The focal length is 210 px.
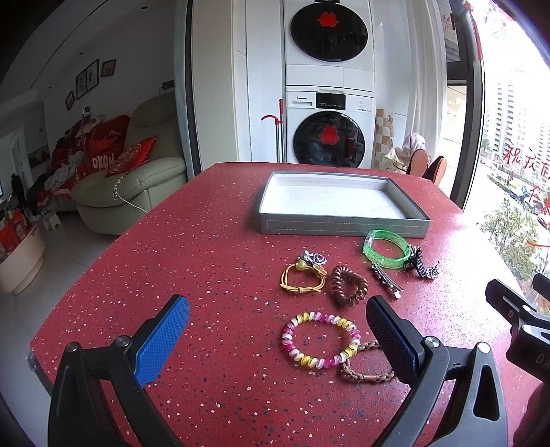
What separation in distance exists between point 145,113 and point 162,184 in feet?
3.097

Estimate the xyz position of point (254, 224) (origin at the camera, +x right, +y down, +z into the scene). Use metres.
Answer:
(-0.039, -0.019, 0.358)

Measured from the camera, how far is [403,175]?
0.593 metres

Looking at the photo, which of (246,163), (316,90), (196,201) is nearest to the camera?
(196,201)

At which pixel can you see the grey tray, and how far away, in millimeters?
(344, 225), 310 millimeters

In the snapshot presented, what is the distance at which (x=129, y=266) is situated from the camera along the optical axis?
0.271m

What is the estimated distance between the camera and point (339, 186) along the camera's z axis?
0.481 m

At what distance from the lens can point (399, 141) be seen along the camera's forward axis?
1253 mm

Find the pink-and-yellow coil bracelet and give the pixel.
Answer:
(321, 339)

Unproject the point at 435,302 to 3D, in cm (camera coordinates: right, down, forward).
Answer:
(19.5, 8.3, 19.9)

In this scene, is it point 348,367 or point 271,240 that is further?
point 271,240

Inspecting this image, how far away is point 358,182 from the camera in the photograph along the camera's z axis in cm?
47.2

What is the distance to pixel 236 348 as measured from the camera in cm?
17.5

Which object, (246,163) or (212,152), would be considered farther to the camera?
(212,152)

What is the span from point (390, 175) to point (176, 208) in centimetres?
61.2

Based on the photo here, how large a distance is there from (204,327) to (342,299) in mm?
147

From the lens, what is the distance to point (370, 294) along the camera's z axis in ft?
0.734

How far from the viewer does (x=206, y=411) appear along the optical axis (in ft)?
0.397

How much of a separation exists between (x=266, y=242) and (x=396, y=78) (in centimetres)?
154.0
